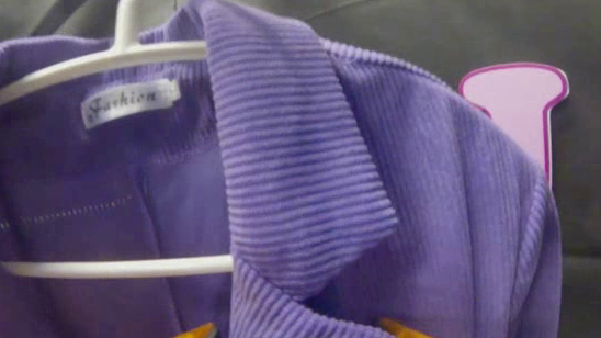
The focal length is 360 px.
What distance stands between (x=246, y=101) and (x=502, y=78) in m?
0.325

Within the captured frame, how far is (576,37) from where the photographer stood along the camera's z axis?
256mm

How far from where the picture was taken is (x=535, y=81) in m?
0.290

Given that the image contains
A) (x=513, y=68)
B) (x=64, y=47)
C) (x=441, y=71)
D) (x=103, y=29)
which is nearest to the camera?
(x=64, y=47)

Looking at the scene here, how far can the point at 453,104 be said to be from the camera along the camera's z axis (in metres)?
0.127

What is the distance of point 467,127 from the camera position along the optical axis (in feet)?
0.414

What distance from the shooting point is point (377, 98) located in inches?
4.88

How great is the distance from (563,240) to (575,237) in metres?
0.015

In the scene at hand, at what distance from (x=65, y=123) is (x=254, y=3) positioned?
0.502m

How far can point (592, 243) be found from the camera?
270mm

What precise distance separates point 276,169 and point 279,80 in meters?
0.030

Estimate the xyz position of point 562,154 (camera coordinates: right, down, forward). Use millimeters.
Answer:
(269, -20, 289)

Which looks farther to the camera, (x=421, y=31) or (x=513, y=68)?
(x=421, y=31)

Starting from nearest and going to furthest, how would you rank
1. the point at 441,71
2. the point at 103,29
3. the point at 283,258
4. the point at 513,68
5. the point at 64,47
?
the point at 283,258 < the point at 64,47 < the point at 513,68 < the point at 441,71 < the point at 103,29

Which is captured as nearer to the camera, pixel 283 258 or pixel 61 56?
pixel 283 258

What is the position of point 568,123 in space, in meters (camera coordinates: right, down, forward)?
(0.274, -0.056, 0.280)

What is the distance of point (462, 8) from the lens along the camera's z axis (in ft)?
1.103

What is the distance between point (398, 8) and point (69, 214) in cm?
42.6

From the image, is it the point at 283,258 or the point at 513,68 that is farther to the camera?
the point at 513,68

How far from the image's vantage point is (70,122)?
0.135 metres

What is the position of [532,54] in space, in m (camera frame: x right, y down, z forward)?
(0.244, -0.139, 0.294)

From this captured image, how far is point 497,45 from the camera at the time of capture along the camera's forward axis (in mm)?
318

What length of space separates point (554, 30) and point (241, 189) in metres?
0.376
